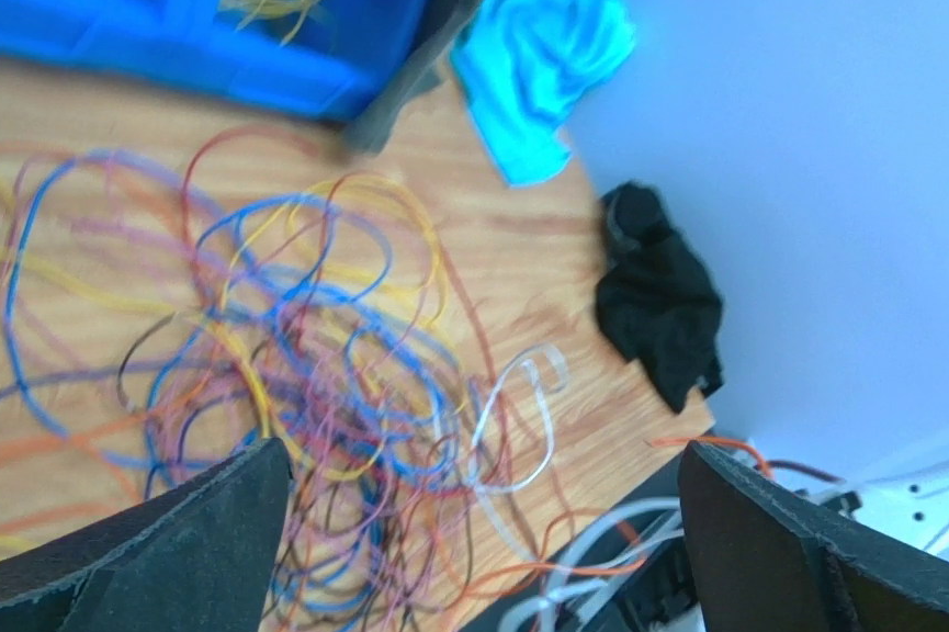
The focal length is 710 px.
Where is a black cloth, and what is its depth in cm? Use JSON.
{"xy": [658, 304], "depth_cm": 71.3}
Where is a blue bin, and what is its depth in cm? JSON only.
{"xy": [132, 22], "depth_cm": 32.5}
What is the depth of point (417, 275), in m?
0.499
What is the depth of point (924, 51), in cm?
68.4
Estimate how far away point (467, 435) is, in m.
0.463
